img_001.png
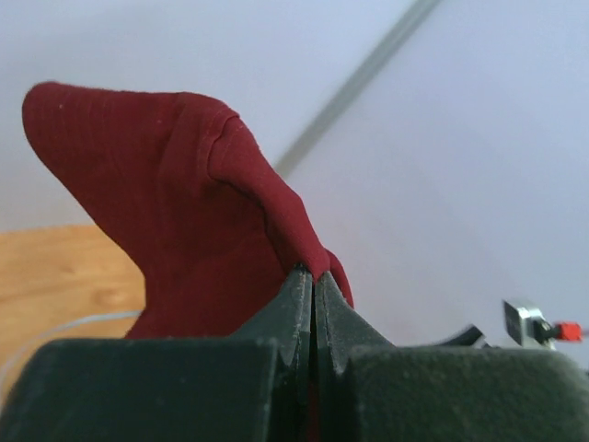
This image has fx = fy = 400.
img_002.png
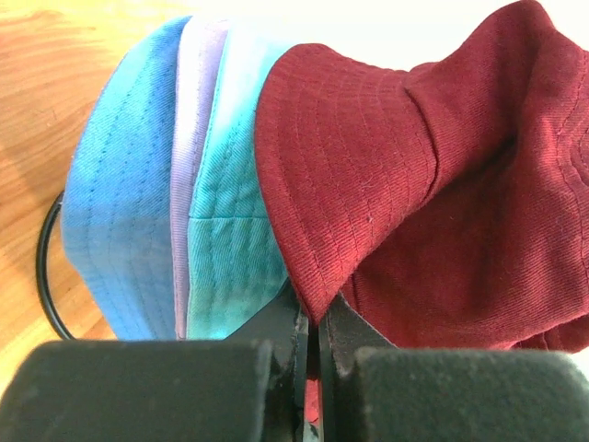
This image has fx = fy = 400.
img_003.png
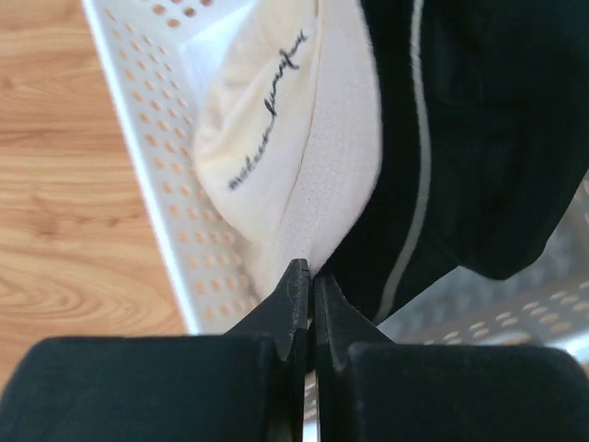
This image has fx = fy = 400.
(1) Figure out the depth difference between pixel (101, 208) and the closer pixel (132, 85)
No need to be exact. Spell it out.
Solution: Nine centimetres
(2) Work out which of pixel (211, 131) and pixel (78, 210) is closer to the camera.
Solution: Pixel (211, 131)
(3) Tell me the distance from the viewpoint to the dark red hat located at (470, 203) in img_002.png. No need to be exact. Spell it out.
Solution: Thirteen centimetres
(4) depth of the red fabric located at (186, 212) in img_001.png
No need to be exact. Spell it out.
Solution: Sixteen centimetres
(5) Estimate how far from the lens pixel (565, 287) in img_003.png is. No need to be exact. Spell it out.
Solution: Twenty-one centimetres
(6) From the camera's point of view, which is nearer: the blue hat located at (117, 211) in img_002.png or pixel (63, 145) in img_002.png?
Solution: The blue hat located at (117, 211) in img_002.png
